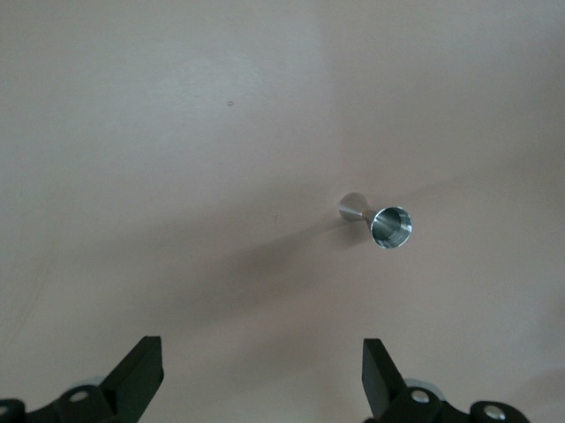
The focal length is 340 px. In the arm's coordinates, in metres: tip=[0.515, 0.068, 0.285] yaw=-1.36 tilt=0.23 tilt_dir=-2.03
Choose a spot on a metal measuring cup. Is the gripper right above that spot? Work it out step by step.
Metal measuring cup: pixel (383, 222)
Going straight down, the gripper lands at: (236, 213)
Offset right in the image ≈ 0.167 m
Offset up in the image ≈ -0.004 m
Image right, in the arm's axes = (cos(yaw), sin(yaw)) = (cos(-1.36), sin(-1.36)) = (0.209, -0.978)
Image up, in the arm's axes = (-sin(yaw), cos(yaw)) = (0.978, 0.209)
Move = offset right × image right + offset up × image up = 0.167 × (0.209, -0.978) + (-0.004) × (0.978, 0.209) = (0.031, -0.164) m
Target = tip + move = (0.515, 0.068) + (0.031, -0.164) = (0.546, -0.096) m
Length of the move = √(0.031² + (-0.164)²) = 0.167 m
Lined up (within 0.02 m)? 0.167 ≥ 0.02, so no
